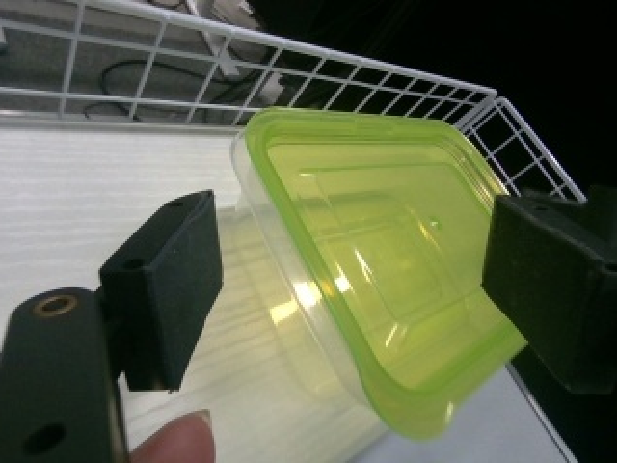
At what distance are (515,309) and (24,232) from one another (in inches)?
5.73

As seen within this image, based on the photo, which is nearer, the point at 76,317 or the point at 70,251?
the point at 76,317

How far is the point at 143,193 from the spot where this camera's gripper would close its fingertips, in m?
0.092

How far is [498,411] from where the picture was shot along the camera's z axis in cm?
50.0

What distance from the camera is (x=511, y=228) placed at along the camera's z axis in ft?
0.324

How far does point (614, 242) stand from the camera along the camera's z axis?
0.160 metres

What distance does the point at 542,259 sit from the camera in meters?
0.087

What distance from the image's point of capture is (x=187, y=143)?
193 mm

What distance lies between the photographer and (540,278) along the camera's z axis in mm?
88

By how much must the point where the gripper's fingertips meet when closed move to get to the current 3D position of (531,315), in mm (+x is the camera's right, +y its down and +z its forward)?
(41, 23, -16)

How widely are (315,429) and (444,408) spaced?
0.050 meters

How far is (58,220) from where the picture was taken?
5.56 inches

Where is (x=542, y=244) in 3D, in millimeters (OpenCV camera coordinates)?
(50, 3, 87)

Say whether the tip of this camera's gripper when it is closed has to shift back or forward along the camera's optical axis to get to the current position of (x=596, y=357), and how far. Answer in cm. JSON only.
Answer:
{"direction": "back", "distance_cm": 3.1}

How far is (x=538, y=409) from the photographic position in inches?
21.47

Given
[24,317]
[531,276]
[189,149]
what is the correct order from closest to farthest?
1. [24,317]
2. [531,276]
3. [189,149]

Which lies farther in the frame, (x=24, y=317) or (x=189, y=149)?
(x=189, y=149)

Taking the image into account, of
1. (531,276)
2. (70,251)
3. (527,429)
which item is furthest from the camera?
(527,429)

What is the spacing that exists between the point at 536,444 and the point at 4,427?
60.6 cm

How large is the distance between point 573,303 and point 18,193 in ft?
0.534

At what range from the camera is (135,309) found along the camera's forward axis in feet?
0.243

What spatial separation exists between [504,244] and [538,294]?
0.056 feet

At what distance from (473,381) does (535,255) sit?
5.7 cm

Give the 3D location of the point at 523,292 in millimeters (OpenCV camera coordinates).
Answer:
(50, 14, 95)

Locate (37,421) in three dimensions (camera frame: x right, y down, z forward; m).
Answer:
(-0.032, 0.023, 0.051)

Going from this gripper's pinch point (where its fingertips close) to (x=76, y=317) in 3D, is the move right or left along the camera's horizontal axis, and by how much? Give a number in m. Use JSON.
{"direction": "left", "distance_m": 0.047}

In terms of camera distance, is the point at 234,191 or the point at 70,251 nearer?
the point at 70,251
